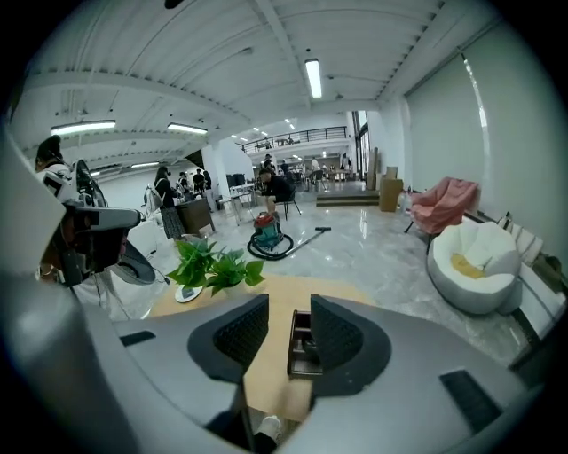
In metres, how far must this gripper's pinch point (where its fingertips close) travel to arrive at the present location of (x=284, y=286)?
0.481

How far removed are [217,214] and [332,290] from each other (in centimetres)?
449.3

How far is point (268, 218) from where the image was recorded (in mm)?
1689

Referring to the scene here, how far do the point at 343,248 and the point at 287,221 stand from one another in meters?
1.358

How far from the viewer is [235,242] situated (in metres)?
2.072

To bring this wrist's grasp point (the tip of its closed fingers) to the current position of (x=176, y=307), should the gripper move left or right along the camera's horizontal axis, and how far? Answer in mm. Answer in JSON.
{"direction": "left", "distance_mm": 486}

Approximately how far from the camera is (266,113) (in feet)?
10.031

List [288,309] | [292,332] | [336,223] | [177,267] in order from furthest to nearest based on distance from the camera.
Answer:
[336,223], [177,267], [288,309], [292,332]

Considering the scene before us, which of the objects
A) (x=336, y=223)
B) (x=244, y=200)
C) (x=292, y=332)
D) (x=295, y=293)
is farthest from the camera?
(x=244, y=200)

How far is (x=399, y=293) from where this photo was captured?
2.628 ft

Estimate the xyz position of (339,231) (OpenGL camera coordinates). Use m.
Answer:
(0.805, -0.054, -1.934)

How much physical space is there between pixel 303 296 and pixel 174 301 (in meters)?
0.601

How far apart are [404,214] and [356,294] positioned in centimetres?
248.2

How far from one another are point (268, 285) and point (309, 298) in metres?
0.190

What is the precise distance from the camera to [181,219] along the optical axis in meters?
2.256

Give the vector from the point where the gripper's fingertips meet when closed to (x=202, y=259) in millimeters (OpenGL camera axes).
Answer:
(-242, -40, -254)

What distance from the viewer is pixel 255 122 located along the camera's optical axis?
10.963 ft

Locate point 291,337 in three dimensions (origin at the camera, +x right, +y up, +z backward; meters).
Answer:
(0.013, -0.244, -0.251)

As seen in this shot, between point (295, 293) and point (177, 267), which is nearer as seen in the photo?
point (295, 293)

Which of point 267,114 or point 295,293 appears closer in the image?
point 295,293

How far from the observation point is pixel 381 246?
4.630ft

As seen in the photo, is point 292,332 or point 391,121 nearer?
point 292,332

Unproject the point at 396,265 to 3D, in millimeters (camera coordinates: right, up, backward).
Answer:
(1092, -369, -1083)

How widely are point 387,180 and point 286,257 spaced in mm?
2569

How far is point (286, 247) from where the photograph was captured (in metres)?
1.716

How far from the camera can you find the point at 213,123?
113.62 inches

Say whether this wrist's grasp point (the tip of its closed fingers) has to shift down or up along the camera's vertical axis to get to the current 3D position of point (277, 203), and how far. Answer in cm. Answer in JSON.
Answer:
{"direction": "up", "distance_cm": 53.7}
